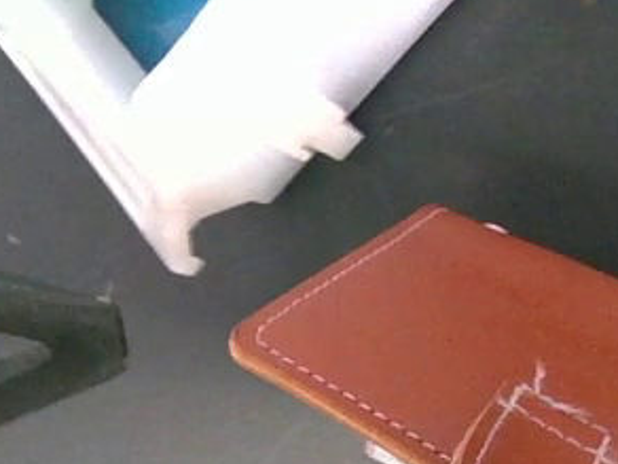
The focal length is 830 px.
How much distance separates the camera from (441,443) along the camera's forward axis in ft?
0.390

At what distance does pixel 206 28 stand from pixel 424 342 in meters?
0.085

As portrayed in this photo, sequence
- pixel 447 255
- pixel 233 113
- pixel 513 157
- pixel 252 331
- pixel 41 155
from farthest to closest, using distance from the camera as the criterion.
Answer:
pixel 41 155 > pixel 513 157 > pixel 233 113 > pixel 447 255 > pixel 252 331

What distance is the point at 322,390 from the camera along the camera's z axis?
5.01 inches

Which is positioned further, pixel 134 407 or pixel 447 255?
pixel 134 407

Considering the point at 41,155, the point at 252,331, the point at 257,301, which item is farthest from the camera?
the point at 41,155

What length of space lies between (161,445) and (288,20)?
14.6cm

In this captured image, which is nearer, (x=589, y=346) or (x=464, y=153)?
(x=589, y=346)

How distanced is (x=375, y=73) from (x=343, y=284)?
103mm

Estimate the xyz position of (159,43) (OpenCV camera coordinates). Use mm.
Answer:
(-45, -57, 270)

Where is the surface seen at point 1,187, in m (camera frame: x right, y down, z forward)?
(-0.110, -0.015, 0.319)

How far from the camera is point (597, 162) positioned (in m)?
0.215

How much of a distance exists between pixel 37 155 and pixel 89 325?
163mm

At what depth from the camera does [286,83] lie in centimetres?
20.6

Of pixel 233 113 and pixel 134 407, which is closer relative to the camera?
pixel 233 113

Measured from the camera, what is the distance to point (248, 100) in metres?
0.202

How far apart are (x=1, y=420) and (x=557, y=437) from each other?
0.114 meters

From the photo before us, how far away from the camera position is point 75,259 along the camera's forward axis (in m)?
0.298

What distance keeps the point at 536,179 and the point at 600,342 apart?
0.271 feet

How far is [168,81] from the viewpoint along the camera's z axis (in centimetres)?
18.8

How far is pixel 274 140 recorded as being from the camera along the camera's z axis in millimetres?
223

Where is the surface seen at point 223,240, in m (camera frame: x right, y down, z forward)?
(-0.026, 0.003, 0.269)

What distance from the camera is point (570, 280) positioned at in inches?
6.60
